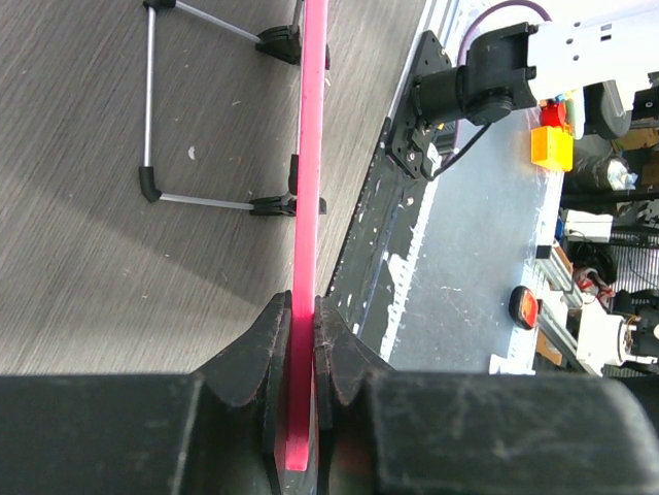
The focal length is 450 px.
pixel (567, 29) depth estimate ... 17.4 inches.
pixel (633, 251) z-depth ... 109.4 inches.
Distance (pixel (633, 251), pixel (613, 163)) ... 23.3 inches.
